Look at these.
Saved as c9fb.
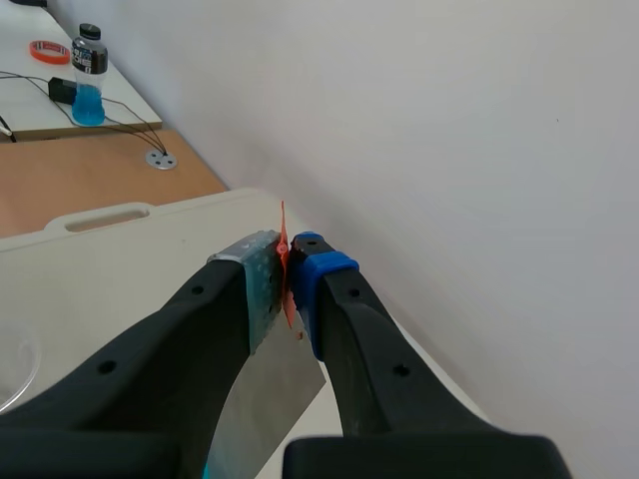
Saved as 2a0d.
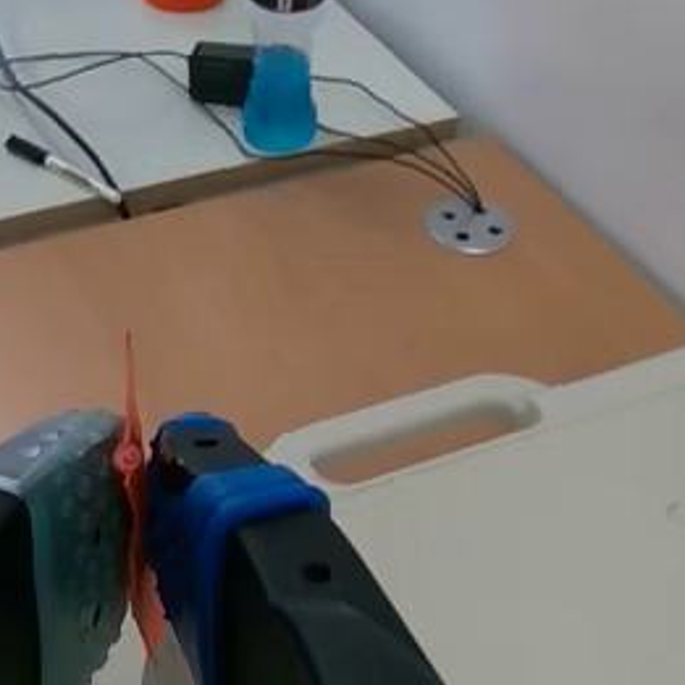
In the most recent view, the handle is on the right.
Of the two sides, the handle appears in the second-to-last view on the left.
